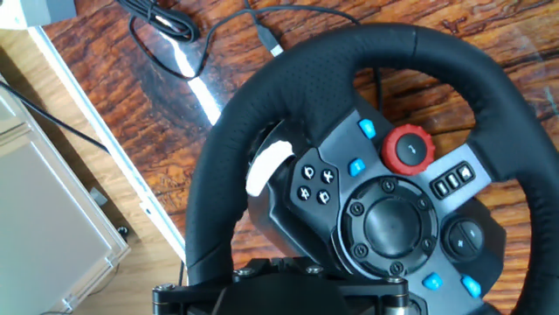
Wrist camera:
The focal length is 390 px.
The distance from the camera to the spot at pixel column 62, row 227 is 1.899 meters.
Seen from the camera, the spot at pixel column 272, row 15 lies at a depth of 0.388 meters.
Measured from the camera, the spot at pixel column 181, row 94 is 0.478 meters away.
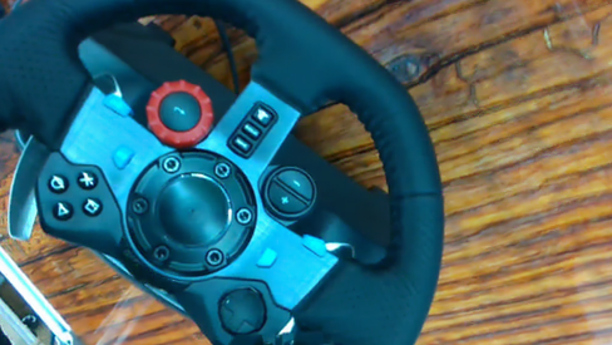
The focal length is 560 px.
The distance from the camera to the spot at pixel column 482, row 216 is 0.449 meters.
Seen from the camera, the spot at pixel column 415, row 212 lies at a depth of 0.313 meters.
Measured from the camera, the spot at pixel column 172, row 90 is 0.307 meters away.
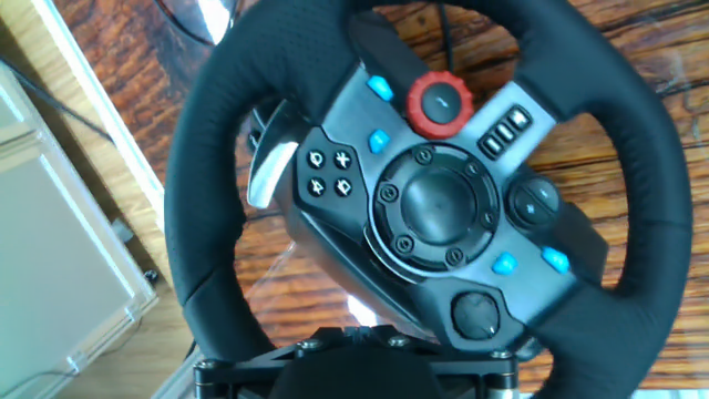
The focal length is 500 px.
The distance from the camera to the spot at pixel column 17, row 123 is 1.839 meters.
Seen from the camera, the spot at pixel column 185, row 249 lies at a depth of 0.234 meters.
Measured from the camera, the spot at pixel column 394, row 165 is 0.269 meters away.
